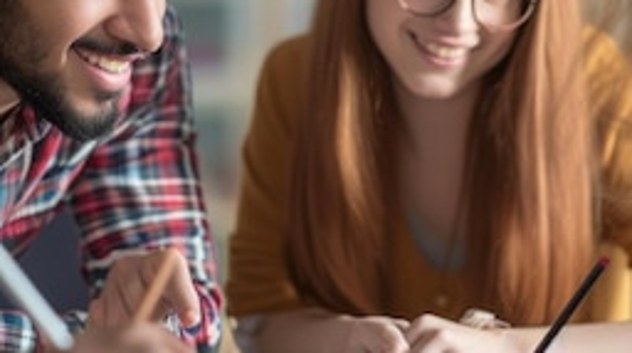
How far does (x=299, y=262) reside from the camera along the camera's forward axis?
216cm

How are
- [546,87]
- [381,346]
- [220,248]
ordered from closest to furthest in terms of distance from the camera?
[381,346] → [546,87] → [220,248]

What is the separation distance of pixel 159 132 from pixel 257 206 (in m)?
0.15

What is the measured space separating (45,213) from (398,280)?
432 mm

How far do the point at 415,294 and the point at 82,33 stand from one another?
0.53 metres

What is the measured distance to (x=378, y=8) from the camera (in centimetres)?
213

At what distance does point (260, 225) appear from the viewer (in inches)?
86.9

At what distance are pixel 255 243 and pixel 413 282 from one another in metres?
0.20

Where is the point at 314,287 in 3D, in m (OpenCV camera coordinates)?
(0.00, 0.13, 2.15)

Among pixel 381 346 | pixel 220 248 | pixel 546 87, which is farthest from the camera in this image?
pixel 220 248

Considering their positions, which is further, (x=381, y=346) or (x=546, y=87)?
(x=546, y=87)

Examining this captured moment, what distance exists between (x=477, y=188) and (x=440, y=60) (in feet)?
0.56

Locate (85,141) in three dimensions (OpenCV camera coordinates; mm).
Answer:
(-263, -40, 2073)

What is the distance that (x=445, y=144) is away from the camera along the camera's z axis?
7.24 ft

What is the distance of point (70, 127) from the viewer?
6.46 ft

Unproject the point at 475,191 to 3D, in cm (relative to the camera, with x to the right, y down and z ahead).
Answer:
(19, 2, 215)

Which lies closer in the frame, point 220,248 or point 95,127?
point 95,127

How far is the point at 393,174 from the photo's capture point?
2.20 meters

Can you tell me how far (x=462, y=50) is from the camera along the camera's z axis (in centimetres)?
208

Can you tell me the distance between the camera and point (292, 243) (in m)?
2.17

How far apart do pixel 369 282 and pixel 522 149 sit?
24cm

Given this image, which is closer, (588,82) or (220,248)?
(588,82)

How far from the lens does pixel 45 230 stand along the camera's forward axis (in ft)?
7.57
